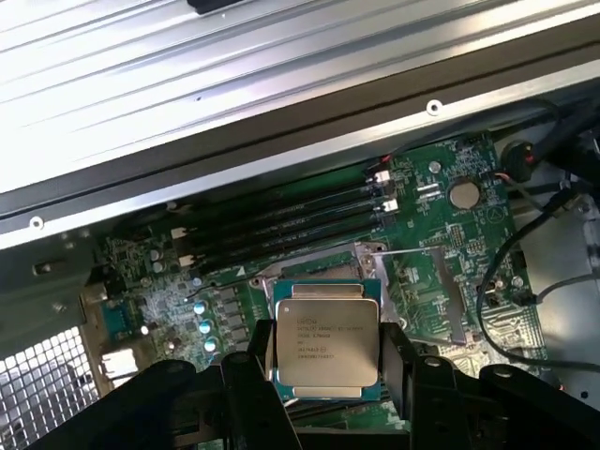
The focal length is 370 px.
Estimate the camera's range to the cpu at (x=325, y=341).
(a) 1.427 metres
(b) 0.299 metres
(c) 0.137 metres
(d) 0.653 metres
(c) 0.137 metres
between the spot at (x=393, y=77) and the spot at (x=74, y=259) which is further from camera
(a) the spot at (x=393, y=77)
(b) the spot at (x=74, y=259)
(b) the spot at (x=74, y=259)
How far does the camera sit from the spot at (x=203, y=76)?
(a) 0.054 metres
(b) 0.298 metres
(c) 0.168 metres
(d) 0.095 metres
(b) 0.298 metres
